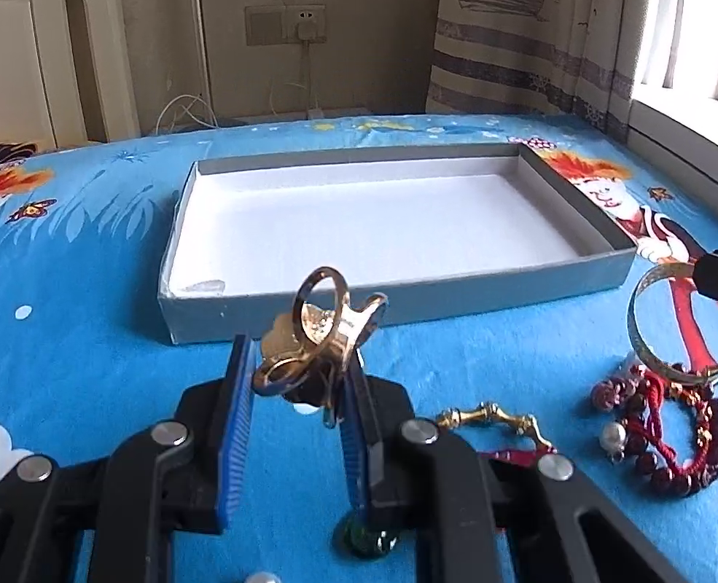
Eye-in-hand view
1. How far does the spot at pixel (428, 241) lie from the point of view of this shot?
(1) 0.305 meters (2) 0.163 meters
1
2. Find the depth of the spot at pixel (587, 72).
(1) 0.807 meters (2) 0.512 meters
2
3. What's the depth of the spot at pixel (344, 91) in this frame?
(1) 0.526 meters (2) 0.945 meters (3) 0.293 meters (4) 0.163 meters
2
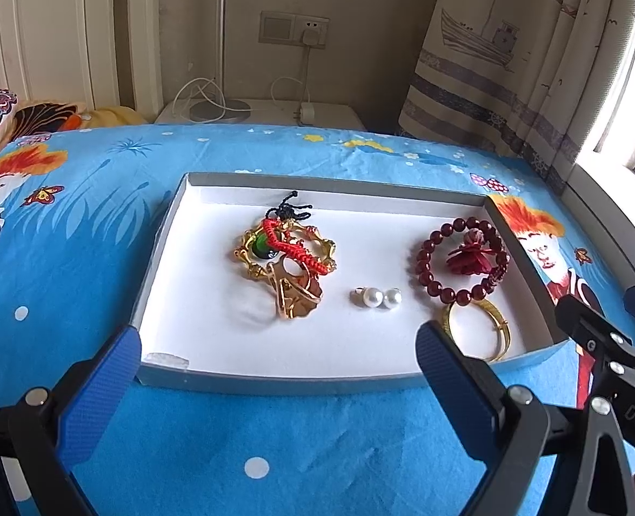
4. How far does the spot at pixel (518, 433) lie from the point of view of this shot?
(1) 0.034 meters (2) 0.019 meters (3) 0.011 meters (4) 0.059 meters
4
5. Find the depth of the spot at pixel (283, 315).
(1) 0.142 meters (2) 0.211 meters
2
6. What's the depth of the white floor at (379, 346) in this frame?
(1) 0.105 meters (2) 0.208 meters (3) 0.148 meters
2
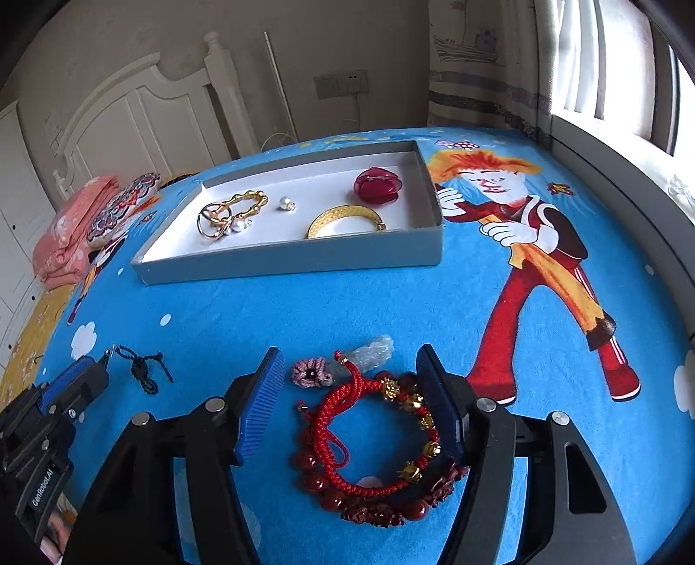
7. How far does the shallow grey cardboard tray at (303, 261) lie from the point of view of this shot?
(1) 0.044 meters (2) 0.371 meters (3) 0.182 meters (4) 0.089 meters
3
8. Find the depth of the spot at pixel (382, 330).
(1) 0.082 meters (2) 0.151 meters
2
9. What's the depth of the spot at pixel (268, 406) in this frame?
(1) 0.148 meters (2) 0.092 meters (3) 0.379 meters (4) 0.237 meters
2
